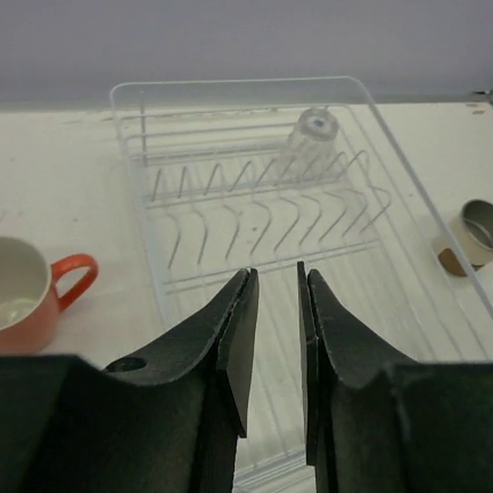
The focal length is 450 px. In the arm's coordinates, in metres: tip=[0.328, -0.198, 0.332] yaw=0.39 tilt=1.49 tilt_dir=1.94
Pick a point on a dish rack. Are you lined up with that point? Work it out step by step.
Dish rack: pixel (220, 197)
Spot straight below the gripper: (195, 464)
Error right in the image ≈ -0.011 m (measured parallel to the ground, though from here the point appears right of the landing spot)
Error up in the image ≈ 0.295 m
Image right, in the arm's axes = (cos(yaw), sin(yaw)) = (cos(0.39), sin(0.39)) = (0.925, 0.380)
Image up, in the arm's axes = (-sin(yaw), cos(yaw)) = (-0.380, 0.925)
Move = error right · image right + error up · image up = -0.011 · (0.925, 0.380) + 0.295 · (-0.380, 0.925) = (-0.122, 0.269) m
Goal = tip + move = (0.328, -0.198) + (-0.122, 0.269) = (0.206, 0.071) m
Length of the move = √((-0.122)² + 0.269²) = 0.295 m
Lined up (within 0.02 m)? 0.295 ≥ 0.02, so no
